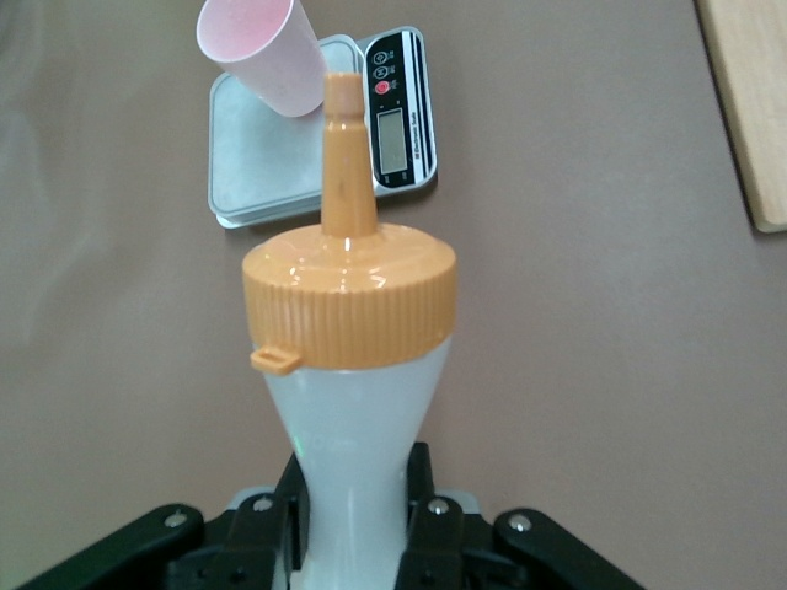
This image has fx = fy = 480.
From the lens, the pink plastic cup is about 0.309 m away.
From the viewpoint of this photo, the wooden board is 0.315 m away.
